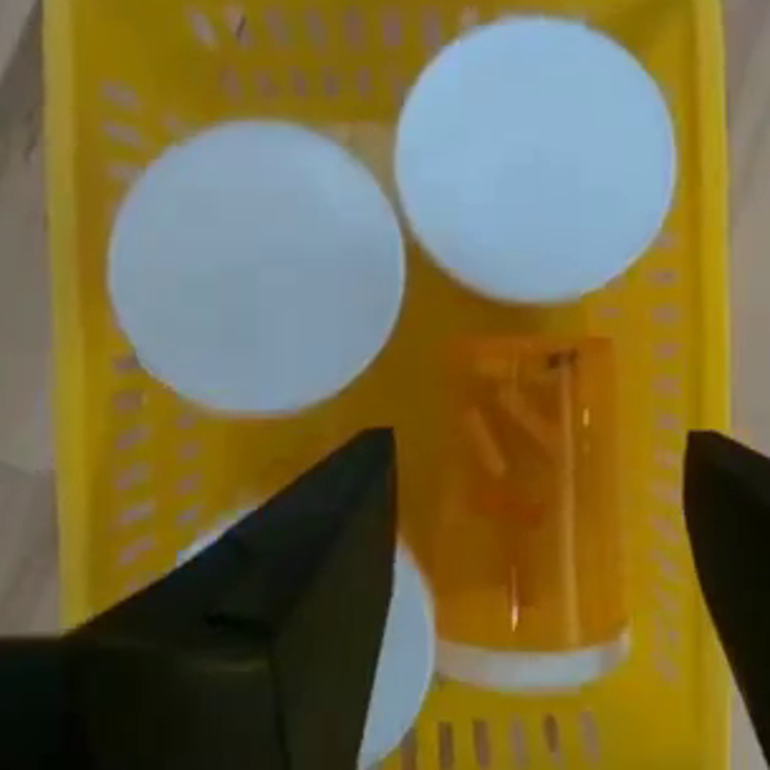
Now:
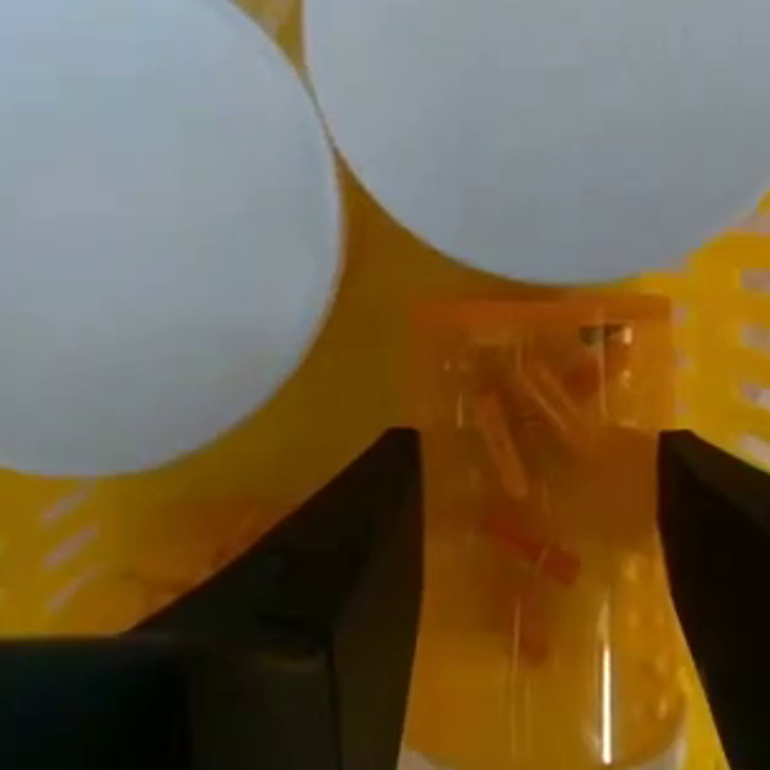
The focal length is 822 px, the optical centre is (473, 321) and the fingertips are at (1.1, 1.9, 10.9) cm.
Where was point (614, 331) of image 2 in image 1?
[573, 359]
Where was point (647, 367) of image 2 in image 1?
[595, 384]
